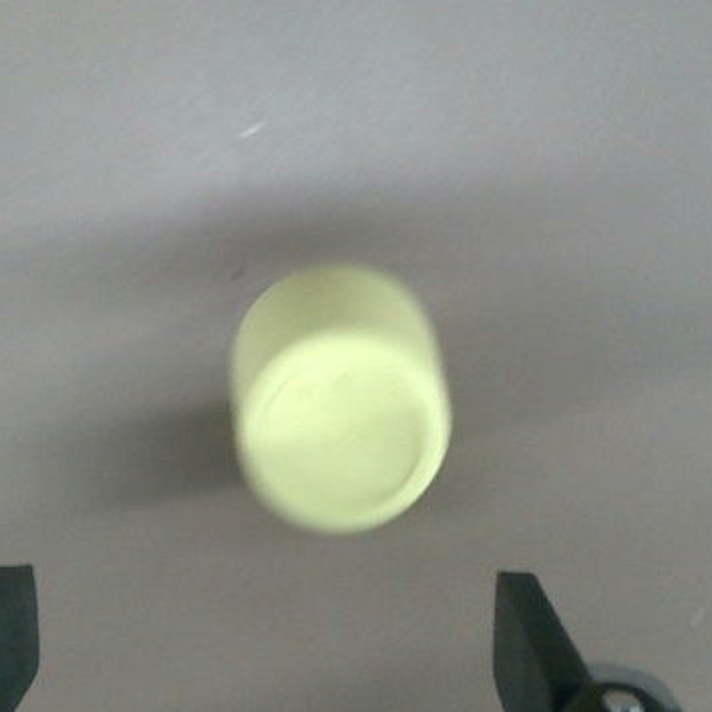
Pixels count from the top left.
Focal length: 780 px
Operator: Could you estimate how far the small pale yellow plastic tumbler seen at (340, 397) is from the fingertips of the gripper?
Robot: Measured from the fingertips, the small pale yellow plastic tumbler seen at (340, 397) is 2.2 in away.
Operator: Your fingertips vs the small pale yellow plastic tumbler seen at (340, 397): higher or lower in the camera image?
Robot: In the camera image, the fingertips appear lower than the small pale yellow plastic tumbler seen at (340, 397).
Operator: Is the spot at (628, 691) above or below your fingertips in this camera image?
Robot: In the camera image, the spot at (628, 691) is below the fingertips.
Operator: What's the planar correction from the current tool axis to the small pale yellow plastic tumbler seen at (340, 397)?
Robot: Aligning the claw with the small pale yellow plastic tumbler seen at (340, 397) in the gripper's own frame takes 0.6 in to the right and 1.2 in up.
